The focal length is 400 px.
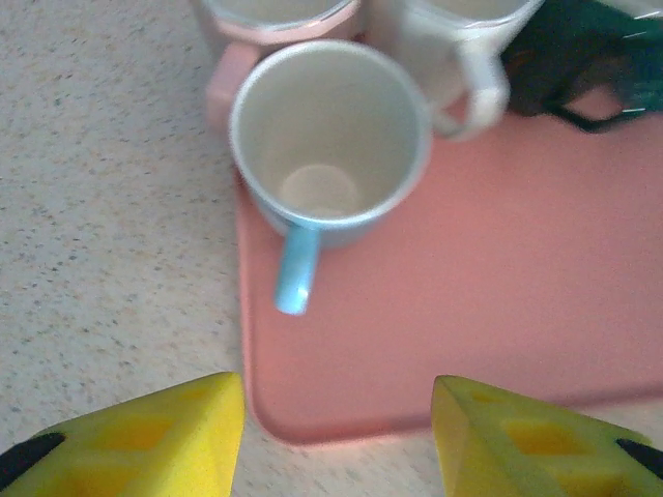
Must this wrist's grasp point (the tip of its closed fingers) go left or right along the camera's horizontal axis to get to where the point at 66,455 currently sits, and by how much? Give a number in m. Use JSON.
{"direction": "left", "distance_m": 0.040}

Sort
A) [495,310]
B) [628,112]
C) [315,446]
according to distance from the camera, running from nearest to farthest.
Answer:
1. [628,112]
2. [315,446]
3. [495,310]

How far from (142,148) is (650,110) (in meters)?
0.292

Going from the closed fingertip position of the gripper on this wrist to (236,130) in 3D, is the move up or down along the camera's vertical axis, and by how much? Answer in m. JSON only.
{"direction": "up", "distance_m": 0.082}

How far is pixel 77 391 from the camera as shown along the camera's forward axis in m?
0.233

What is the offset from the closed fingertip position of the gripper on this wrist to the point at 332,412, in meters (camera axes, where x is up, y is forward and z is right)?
(-0.064, 0.146, -0.001)

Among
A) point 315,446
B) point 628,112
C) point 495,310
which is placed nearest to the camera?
point 628,112

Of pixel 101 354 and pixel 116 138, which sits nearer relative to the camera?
pixel 101 354

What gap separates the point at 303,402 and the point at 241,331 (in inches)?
2.20

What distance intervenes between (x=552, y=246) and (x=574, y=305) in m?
0.041

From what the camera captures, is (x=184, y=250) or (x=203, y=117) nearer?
(x=184, y=250)

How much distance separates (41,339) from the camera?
9.36 inches

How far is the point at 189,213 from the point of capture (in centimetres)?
26.1

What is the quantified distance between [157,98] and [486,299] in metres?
0.260

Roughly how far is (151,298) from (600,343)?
0.946 feet

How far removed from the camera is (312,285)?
0.254 meters

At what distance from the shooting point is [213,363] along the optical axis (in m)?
0.242

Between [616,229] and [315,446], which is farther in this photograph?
[616,229]

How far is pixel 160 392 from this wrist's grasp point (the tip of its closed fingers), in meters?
0.038

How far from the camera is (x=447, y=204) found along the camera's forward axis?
0.273 meters

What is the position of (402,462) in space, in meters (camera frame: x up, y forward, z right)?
(-0.128, 0.238, 0.042)

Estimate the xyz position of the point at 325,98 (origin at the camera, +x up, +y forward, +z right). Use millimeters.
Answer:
(72, 195, -3)

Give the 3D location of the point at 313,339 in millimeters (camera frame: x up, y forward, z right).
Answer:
(-56, 247, -11)

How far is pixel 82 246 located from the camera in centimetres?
25.1

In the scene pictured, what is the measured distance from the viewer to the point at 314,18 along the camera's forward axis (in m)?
0.168

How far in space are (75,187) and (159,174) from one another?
0.176 feet

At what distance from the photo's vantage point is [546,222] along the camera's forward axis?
0.276 m
